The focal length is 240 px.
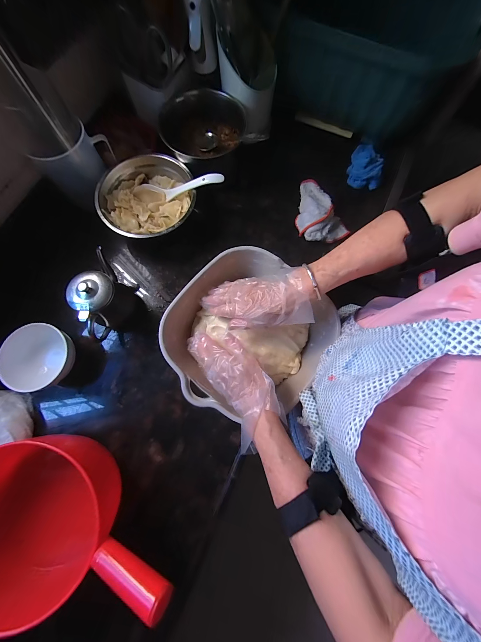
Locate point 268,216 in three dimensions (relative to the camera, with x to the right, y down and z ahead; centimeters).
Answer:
(6.4, -23.9, 54.1)

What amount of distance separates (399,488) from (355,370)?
0.109m

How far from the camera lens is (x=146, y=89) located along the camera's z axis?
469mm

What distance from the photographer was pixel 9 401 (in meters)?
0.421

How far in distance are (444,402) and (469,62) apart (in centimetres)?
65.5

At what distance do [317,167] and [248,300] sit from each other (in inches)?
19.04

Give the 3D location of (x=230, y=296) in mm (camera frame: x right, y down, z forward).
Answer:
(-16, -38, 366)

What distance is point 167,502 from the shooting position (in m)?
0.410

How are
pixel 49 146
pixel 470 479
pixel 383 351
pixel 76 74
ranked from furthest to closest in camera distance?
pixel 76 74 → pixel 49 146 → pixel 383 351 → pixel 470 479

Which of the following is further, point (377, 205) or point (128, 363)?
point (377, 205)

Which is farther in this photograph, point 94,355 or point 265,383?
point 94,355

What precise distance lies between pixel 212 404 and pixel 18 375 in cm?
32.8

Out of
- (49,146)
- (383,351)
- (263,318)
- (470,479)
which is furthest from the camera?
(49,146)

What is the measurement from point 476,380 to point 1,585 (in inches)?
23.73

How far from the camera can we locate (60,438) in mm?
385

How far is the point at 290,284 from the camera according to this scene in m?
0.330

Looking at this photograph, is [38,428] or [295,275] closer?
[295,275]

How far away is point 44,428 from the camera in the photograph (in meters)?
0.430

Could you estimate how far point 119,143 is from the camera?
1.851 ft

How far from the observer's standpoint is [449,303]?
6.54 inches

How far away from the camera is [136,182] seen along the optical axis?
50.5 centimetres

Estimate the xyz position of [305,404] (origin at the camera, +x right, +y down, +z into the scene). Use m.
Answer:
(0.080, 0.102, 0.289)

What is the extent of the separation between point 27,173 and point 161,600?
685 millimetres
